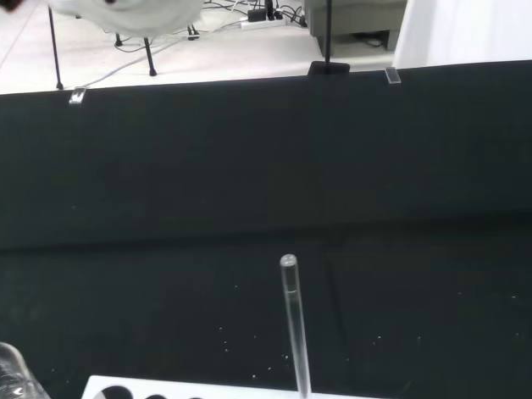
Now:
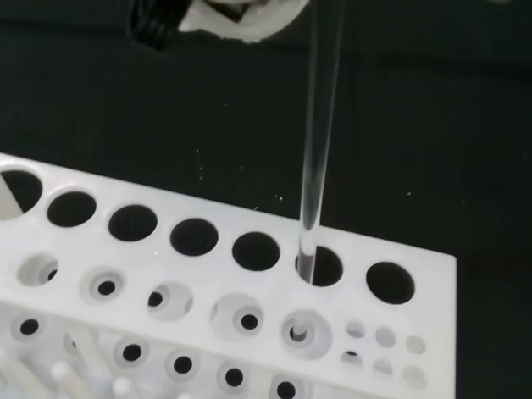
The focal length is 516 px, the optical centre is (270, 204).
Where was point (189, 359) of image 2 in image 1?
out of view
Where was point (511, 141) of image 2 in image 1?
[445, 279]
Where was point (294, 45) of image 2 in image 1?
[276, 228]
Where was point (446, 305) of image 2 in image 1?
out of view
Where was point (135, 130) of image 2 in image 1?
[172, 321]
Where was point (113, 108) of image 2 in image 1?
[153, 305]
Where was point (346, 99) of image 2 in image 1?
[321, 266]
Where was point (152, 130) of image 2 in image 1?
[184, 318]
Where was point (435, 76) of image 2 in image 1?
[383, 235]
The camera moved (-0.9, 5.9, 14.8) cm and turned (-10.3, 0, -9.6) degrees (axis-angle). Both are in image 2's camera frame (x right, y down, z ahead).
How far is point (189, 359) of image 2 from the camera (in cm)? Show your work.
In image 1: out of view, so can't triangulate
Estimated depth ≈ 28.3 cm
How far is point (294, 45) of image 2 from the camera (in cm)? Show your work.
In image 1: (276, 228)
Lens distortion: small
Corrected for the turn = (276, 228) rotated by (10.3, 0, 9.6) degrees = (280, 136)
Parallax in y = 136 - 45 = 91 px
Pixels from centre = 136 - 204 = -68 px
Depth = (focal length * move down - pixels from centre * move ahead) / parallax = (516 * 5.9 - (-68) * 14.8) / 91 = (3044.4 - (-1006.4)) / 91 = 4050.8 / 91 = 44.5 cm
